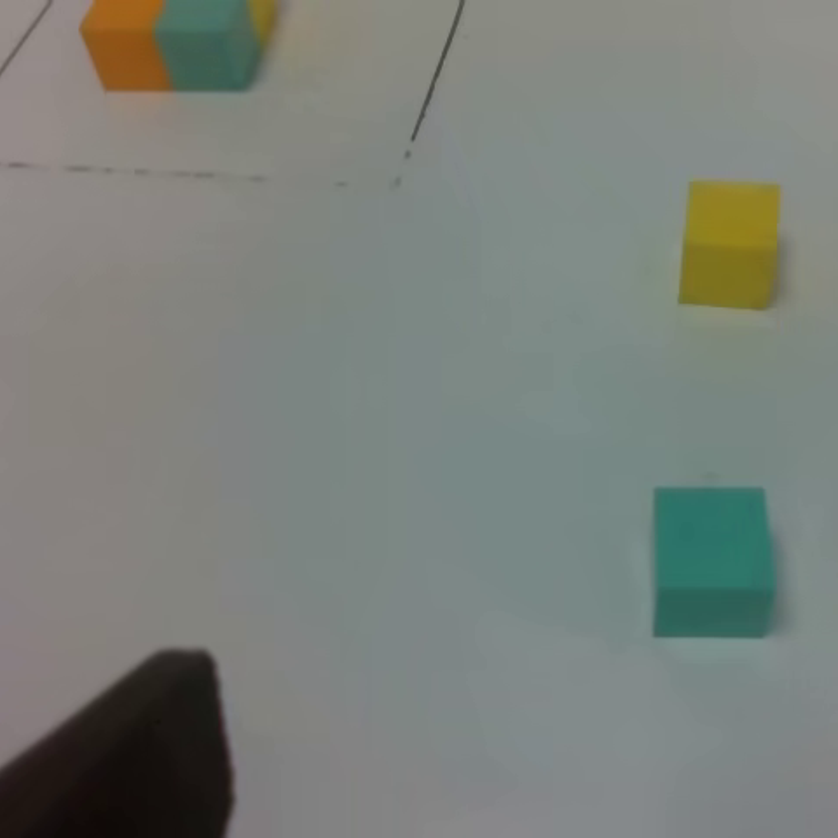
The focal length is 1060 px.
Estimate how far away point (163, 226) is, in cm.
49.3
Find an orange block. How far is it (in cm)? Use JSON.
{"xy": [117, 30], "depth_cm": 53.6}
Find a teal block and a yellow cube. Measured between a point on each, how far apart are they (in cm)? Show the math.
Teal block: at (714, 557), depth ≈ 35.5 cm
Yellow cube: at (730, 261), depth ≈ 44.5 cm
Offset in the image plane ≈ 11.4 cm
Depth offset = 44.5 − 35.5 = 9.0 cm
Distance = √(offset in the image plane² + depth offset²) = √(11.4² + 9.0²) = 14.5 cm
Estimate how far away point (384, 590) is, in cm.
37.7
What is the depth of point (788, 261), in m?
0.481
